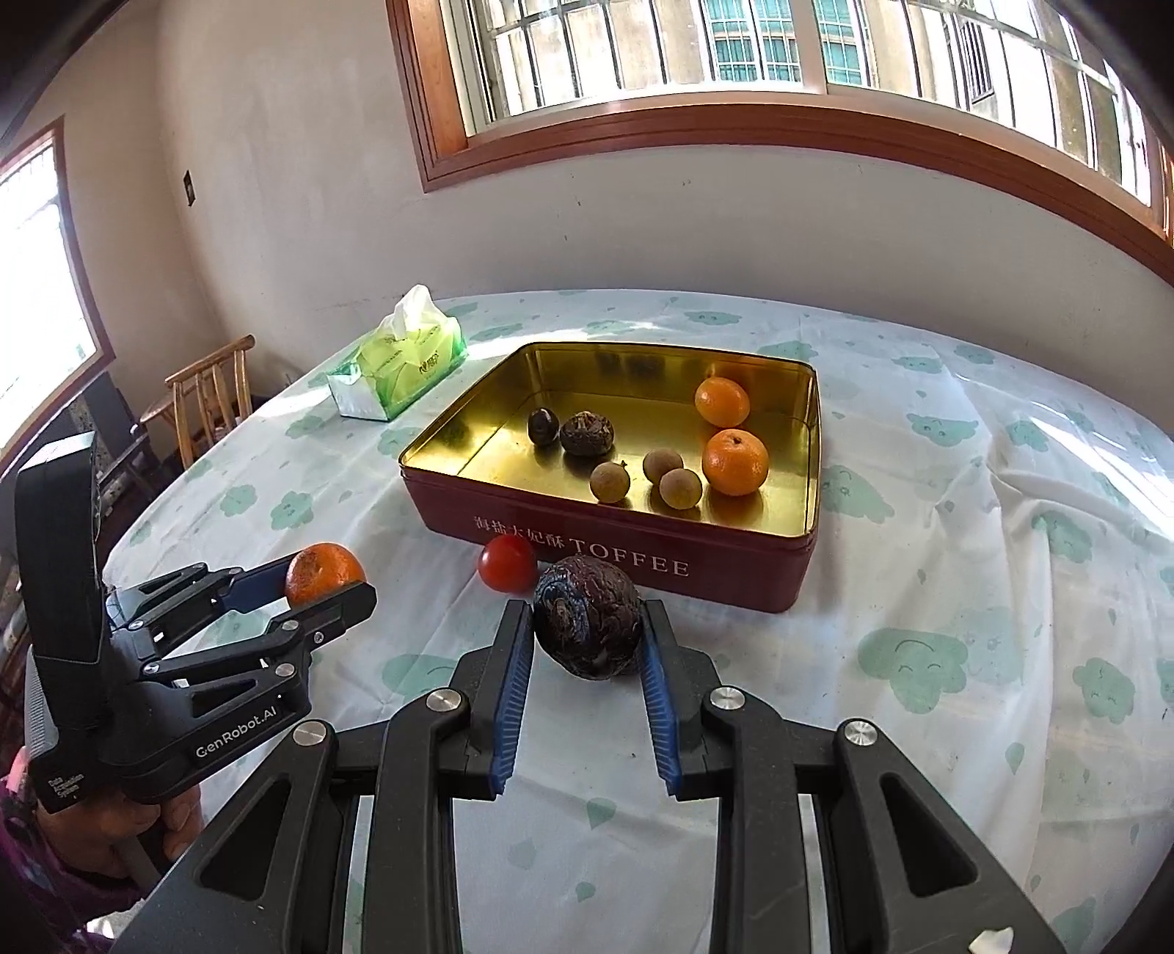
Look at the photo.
To bring the cloth seen at (960, 607) to the dark wrinkled fruit seen at (585, 601), should the robot move it toward the left or the right side of the image?
A. right
B. left
B.

With the dark wrinkled fruit seen at (585, 601) as the destination, does the cloth seen at (960, 607) travel closer to the camera or farther from the camera?
A. closer
B. farther
A.

is the dark wrinkled fruit seen at (585, 601) too wide for a gripper opening of 6 centimetres?
A. Yes
B. No
B.

